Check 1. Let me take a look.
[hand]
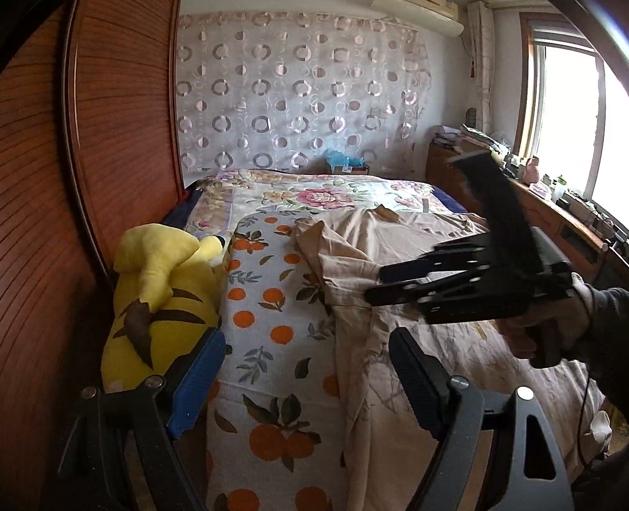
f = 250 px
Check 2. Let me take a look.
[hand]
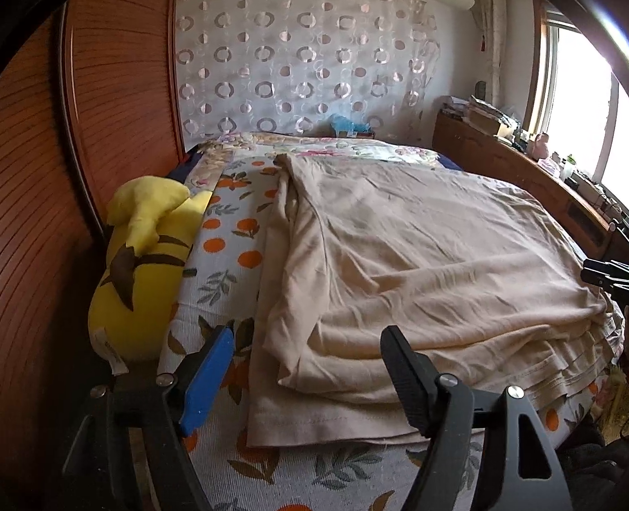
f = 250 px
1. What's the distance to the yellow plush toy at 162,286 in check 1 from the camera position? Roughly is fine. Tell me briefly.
Depth: 33cm.
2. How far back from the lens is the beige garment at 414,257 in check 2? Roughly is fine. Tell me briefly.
It's 22cm away.
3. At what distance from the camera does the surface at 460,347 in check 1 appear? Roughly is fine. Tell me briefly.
20cm, roughly.
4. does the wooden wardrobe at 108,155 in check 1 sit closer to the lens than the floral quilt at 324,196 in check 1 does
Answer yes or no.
yes
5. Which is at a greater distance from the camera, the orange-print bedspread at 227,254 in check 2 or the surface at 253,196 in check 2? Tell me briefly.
I think the surface at 253,196 in check 2.
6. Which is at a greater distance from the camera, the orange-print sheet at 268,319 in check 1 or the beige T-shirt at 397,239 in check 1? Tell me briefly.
The beige T-shirt is the farther one.
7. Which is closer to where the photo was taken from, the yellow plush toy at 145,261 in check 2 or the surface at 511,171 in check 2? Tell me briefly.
The yellow plush toy at 145,261 in check 2 is in front.
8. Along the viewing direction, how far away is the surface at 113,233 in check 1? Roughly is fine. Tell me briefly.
I'd estimate 54cm.
